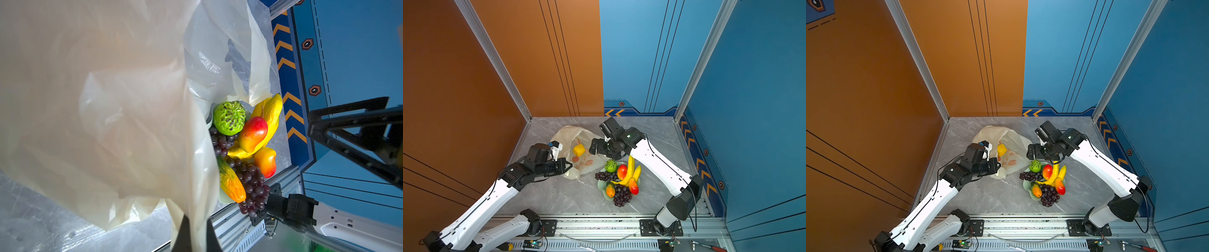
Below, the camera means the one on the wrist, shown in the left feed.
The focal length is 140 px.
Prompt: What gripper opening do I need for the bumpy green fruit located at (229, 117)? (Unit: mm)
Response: 66mm

